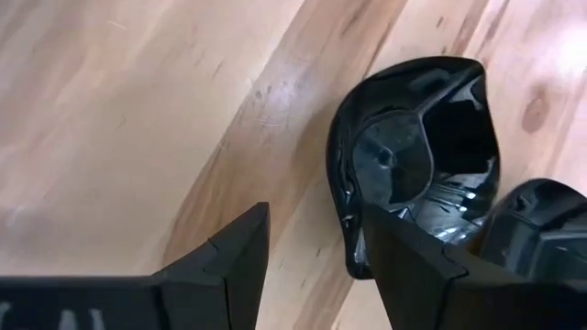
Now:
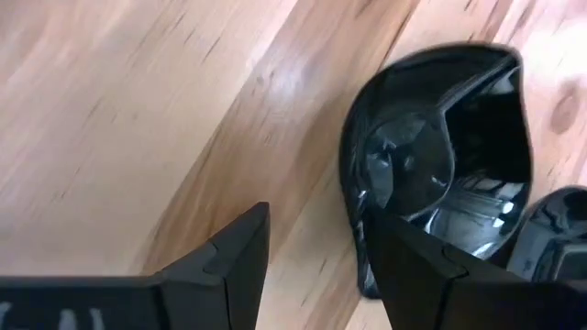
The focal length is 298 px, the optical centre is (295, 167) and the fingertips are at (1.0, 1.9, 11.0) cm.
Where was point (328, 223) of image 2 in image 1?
[321, 215]
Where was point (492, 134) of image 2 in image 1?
[460, 134]
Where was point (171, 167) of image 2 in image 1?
[185, 169]
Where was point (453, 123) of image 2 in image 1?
[429, 126]
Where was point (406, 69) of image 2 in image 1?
[386, 79]
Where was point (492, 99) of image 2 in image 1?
[458, 104]
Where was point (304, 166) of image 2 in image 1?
[299, 166]
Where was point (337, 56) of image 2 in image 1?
[326, 70]
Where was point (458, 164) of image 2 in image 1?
[436, 161]
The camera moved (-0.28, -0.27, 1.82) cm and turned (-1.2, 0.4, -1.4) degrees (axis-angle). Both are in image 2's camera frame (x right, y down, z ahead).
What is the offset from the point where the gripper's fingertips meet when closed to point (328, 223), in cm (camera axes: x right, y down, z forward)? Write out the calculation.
Match in image 1: (321, 215)
Lens distortion: small
Corrected for the turn = (321, 215) rotated by (1.2, -0.4, 1.4) degrees = (318, 209)
Disparity in y = 209 - 223 = -14 px
Pixels from centre = 209 - 167 = 42 px
Depth = (focal length * move down - pixels from centre * move ahead) / disparity = (298 * (-0.27) - 42 * 1.82) / (-14) = (-80.46 - 76.44) / (-14) = -156.9 / (-14) = 11.2 cm
Right of the camera = (x - centre x) * depth / focal length = (328 - 295) * 11.2 / 298 = 1.2 cm
Down from the camera = (y - centre y) * depth / focal length = (223 - 167) * 11.2 / 298 = 2.1 cm
Offset = (right, down, depth) - fingertips = (1.2, 2.1, 11.2) - (1.0, 1.9, 11.0) = (0.2, 0.2, 0.2) cm
Would the fingertips close on that exact spot? yes
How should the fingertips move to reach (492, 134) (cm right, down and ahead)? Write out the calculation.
Match in image 1: (460, 134)
Lens distortion: small
Corrected for the turn = (460, 134) rotated by (1.2, -0.4, 1.4) degrees = (459, 132)
Disparity in x = 459 - 492 = -33 px
Pixels from centre = 459 - 295 = 164 px
Depth = (focal length * move right - pixels from centre * move ahead) / disparity = (298 * (-0.28) - 164 * 1.82) / (-33) = (-83.44 - 298.48) / (-33) = -381.92 / (-33) = 11.6 cm
Right of the camera = (x - centre x) * depth / focal length = (492 - 295) * 11.6 / 298 = 7.7 cm
Down from the camera = (y - centre y) * depth / focal length = (134 - 167) * 11.6 / 298 = -1.3 cm
Offset = (right, down, depth) - fingertips = (7.7, -1.3, 11.6) - (1.0, 1.9, 11.0) = (6.7, -3.2, 0.6) cm
Would the fingertips close on that exact spot? no
